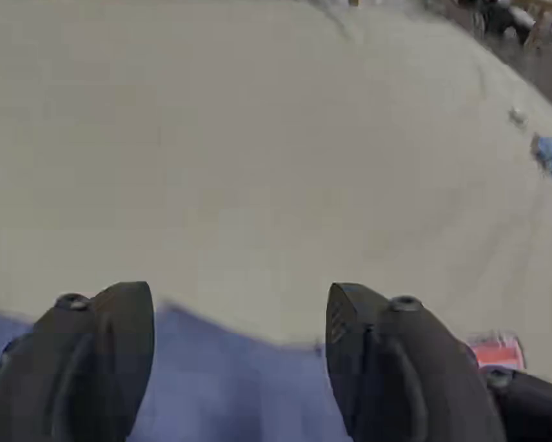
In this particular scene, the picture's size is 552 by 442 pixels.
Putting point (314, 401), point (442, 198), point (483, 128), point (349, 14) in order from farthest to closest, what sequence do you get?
point (349, 14) > point (483, 128) > point (442, 198) > point (314, 401)

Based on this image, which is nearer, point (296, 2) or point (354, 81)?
point (354, 81)

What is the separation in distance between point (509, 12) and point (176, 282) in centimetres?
433.9

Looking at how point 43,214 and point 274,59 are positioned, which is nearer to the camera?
point 43,214

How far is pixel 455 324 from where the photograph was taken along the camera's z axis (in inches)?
11.28

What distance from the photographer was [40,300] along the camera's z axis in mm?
237

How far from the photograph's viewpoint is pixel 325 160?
0.402 meters

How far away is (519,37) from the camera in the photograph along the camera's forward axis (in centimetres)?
315.7

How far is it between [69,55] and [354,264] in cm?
52.5

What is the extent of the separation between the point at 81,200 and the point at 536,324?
0.438 meters

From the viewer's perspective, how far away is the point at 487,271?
1.077ft

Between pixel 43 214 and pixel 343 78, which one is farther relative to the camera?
pixel 343 78

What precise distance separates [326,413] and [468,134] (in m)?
0.444

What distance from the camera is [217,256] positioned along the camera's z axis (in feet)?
0.981

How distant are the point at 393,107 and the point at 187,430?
1.572 ft

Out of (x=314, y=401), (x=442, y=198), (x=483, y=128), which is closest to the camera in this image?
(x=314, y=401)

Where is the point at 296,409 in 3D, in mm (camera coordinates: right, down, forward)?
(16, 126, 228)

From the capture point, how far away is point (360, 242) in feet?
1.091

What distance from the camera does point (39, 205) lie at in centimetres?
29.1

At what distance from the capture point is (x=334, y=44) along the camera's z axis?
0.648 m

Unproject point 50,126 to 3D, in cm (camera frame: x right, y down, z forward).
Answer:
(-26.4, -9.9, 36.3)

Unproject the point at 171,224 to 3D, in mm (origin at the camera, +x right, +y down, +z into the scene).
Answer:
(-90, 5, 311)

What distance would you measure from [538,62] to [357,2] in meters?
2.954
